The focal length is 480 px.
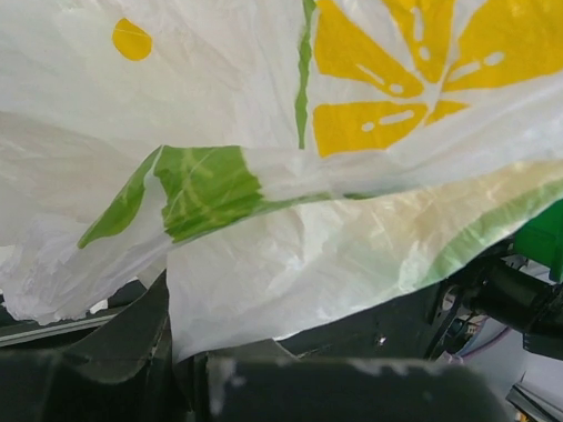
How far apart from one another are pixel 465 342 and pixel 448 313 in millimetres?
102

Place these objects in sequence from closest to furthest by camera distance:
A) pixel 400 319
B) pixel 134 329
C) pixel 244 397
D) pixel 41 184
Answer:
pixel 244 397 → pixel 134 329 → pixel 41 184 → pixel 400 319

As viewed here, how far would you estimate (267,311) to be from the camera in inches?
3.62

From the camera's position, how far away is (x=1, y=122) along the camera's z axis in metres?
0.193

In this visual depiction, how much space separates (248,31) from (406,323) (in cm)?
38.1

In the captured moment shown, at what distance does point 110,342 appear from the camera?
0.079m

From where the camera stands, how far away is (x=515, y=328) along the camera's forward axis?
562 millimetres

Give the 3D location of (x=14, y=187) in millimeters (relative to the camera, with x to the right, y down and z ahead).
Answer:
(-120, -11, 201)

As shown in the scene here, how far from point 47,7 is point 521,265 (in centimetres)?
63.9

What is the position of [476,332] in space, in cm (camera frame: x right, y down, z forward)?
(24.9, 15.7, 66.1)

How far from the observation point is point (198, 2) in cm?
22.3

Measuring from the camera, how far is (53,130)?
0.670 ft

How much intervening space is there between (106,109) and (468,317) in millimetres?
532

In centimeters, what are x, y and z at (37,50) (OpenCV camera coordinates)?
(-10.6, -7.0, 19.5)

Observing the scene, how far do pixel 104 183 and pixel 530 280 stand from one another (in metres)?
0.505

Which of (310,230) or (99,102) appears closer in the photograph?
(310,230)

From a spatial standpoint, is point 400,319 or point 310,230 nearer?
point 310,230

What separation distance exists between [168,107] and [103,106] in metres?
0.030

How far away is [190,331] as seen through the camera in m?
0.089

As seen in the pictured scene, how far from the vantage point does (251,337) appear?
8.6cm

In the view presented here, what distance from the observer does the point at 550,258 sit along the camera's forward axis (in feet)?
1.972

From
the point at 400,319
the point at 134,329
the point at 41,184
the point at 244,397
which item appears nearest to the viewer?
the point at 244,397

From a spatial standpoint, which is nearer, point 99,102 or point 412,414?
point 412,414
